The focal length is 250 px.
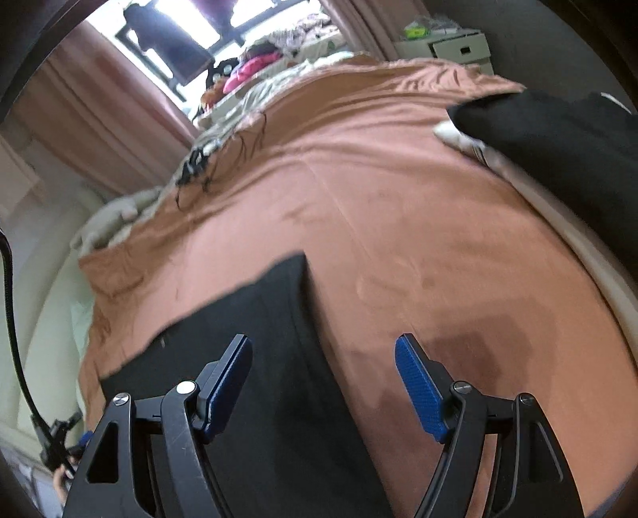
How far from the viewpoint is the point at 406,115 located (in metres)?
0.344

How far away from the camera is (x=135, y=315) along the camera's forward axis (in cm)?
58.7

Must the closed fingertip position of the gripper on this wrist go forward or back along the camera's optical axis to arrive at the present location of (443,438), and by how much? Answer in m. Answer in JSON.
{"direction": "back", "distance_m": 0.074}

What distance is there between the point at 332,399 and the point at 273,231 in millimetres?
271

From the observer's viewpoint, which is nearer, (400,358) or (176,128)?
(400,358)

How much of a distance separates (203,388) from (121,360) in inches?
29.11

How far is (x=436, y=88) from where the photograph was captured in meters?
0.351

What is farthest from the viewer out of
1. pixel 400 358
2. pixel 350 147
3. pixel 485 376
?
pixel 350 147

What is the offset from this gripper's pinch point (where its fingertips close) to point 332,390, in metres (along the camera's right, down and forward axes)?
(0.007, 0.051, 0.044)

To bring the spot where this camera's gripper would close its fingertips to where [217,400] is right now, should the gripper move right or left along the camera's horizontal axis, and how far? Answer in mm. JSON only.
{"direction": "left", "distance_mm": 36}

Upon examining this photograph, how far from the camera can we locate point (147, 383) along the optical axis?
332 millimetres

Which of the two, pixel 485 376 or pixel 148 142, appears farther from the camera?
pixel 148 142

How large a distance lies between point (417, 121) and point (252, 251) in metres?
0.341

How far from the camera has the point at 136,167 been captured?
1.183 meters

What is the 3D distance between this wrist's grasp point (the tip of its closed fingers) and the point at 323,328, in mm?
100

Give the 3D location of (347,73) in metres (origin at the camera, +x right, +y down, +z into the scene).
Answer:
(0.072, -0.562, 0.510)

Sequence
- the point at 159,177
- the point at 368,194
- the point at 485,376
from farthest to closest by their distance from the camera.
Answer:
the point at 159,177, the point at 368,194, the point at 485,376

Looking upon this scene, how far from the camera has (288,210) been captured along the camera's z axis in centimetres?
38.0

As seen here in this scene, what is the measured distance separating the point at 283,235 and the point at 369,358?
224mm

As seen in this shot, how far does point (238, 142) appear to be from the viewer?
2.033 ft

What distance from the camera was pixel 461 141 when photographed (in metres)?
0.220

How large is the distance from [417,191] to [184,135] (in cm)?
154.5

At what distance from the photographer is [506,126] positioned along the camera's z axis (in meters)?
0.126

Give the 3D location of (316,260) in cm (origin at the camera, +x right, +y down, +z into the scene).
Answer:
(-0.7, -1.7, 28.5)

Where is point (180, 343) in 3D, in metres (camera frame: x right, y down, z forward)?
(-0.224, 0.107, 0.331)

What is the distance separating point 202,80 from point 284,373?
2.322 m

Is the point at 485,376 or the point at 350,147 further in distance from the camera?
the point at 350,147
